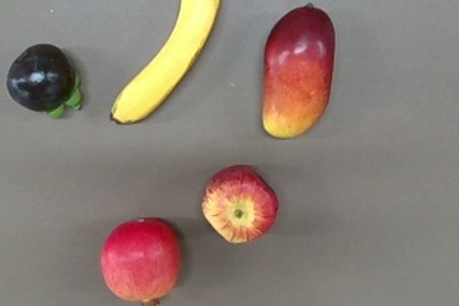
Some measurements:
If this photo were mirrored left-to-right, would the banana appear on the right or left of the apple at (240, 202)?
Right.
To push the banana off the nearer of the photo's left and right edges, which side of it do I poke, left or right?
Right.
